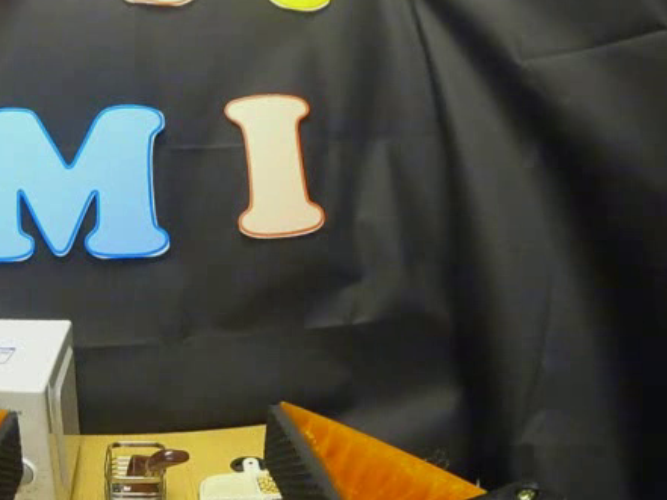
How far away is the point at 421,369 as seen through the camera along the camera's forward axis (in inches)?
38.11

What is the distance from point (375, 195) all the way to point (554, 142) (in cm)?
37.1

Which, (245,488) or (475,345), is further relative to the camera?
(475,345)

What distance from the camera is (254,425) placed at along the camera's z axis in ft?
2.822

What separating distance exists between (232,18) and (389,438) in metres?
0.996

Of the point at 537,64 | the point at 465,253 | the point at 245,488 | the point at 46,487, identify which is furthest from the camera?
the point at 465,253

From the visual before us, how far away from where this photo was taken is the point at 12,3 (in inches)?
25.85

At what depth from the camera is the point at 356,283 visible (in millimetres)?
944

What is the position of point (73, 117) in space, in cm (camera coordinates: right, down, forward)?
(-43.9, -26.6, 72.4)

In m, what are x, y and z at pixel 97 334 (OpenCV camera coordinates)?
(-0.392, 0.173, 0.748)

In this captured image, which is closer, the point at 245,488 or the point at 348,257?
the point at 245,488

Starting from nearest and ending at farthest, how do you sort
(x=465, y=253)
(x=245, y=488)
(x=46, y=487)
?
(x=46, y=487) < (x=245, y=488) < (x=465, y=253)

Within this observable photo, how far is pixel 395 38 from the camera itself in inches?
38.45

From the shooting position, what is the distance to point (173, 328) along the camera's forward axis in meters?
0.805

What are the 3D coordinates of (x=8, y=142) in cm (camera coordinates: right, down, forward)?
(-54.1, -21.0, 66.9)

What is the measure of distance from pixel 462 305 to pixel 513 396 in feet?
0.750

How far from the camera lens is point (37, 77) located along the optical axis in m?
0.689

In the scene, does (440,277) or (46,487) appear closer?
(46,487)

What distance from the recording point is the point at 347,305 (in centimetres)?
93.6

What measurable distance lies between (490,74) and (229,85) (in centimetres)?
51.1

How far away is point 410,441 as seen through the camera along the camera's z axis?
924 millimetres

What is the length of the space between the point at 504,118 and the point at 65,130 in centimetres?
80.1

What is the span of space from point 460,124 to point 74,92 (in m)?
0.735
